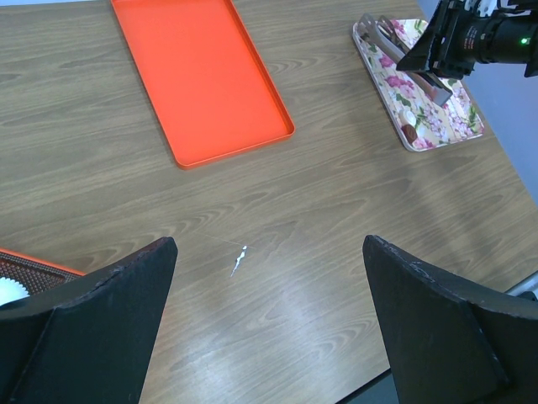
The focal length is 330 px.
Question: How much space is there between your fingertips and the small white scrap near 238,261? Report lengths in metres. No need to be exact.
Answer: 0.32

